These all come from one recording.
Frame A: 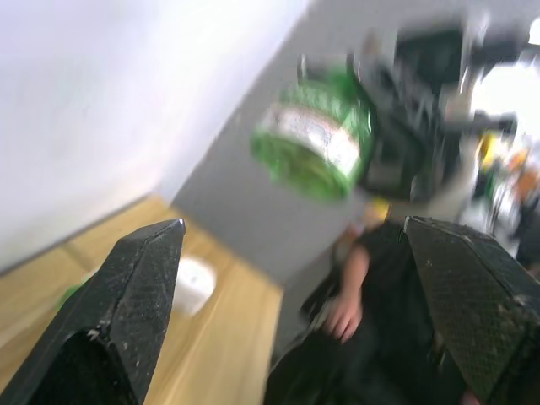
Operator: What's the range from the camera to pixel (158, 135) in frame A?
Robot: Estimated at 42.5 cm.
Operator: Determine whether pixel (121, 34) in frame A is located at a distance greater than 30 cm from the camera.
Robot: nope
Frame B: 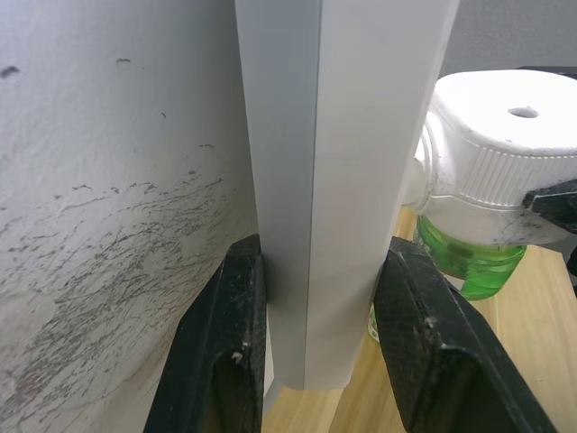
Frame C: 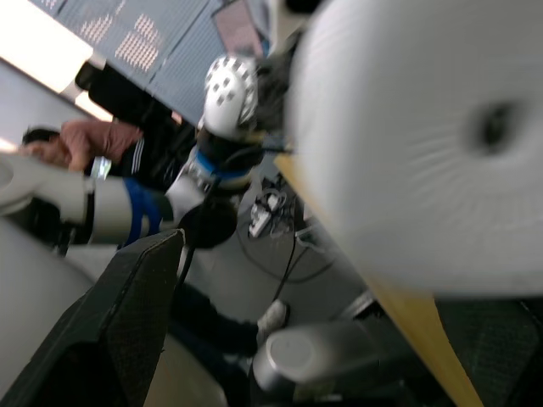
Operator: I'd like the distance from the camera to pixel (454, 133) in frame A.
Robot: It's roughly 17.4 cm from the lens.
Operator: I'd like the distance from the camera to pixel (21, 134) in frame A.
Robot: The depth is 21.3 cm.
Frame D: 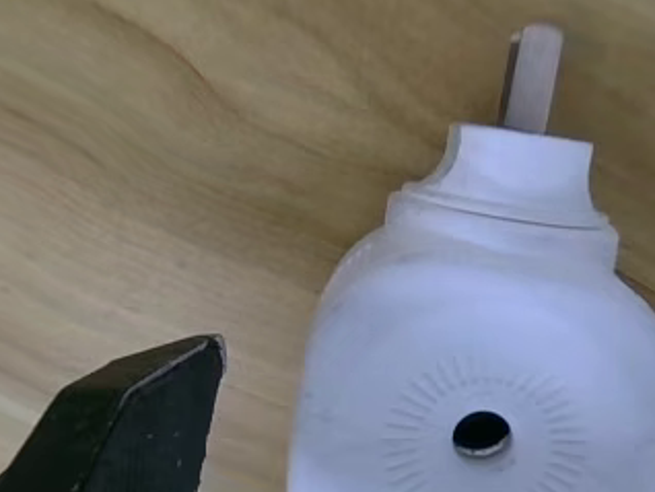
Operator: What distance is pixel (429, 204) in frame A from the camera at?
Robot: 18.1 cm or so.
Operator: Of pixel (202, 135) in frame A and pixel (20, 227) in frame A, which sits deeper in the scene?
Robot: Pixel (202, 135) in frame A is the farther one.
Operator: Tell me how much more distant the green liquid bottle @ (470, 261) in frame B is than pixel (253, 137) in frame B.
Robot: 7.7 cm more distance.
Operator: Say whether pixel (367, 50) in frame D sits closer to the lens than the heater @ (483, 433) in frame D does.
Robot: nope
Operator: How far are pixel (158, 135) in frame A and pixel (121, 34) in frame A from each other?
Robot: roughly 19.9 cm
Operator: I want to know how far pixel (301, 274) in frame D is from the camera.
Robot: About 14.6 cm from the camera.
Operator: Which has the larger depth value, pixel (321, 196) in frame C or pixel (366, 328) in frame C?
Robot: Pixel (366, 328) in frame C is further away.
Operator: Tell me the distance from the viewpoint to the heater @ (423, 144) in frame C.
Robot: It's about 5.8 cm away.
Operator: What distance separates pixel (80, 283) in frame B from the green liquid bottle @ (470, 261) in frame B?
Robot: I'd say 13.2 cm.
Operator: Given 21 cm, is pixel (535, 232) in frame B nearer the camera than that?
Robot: yep
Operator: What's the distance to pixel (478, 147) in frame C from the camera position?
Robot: Roughly 5.7 cm.
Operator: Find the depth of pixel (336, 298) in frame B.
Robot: Somewhere near 8.4 cm.
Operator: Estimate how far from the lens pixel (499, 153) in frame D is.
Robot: The camera is 10.8 cm from pixel (499, 153) in frame D.
